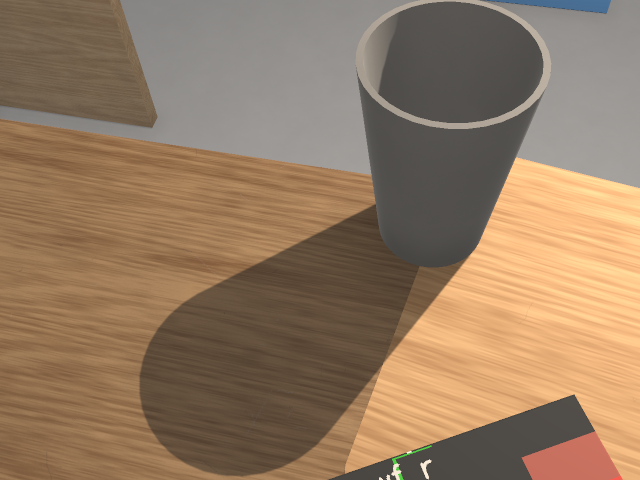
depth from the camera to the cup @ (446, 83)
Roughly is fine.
35 centimeters

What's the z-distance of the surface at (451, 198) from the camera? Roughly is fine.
32 centimeters

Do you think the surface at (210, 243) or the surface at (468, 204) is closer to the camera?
The surface at (468, 204)

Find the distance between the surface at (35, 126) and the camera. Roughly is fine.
44 centimeters

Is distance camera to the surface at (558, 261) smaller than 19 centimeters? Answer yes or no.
No

